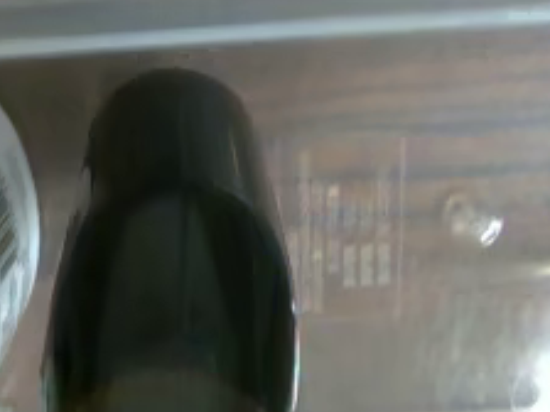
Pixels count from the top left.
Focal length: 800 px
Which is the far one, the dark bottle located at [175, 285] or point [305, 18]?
point [305, 18]

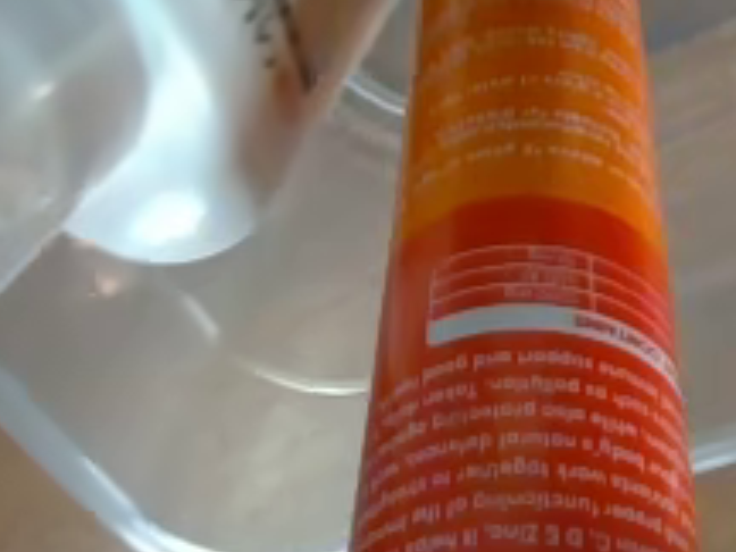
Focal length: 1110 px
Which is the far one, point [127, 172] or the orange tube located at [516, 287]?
point [127, 172]

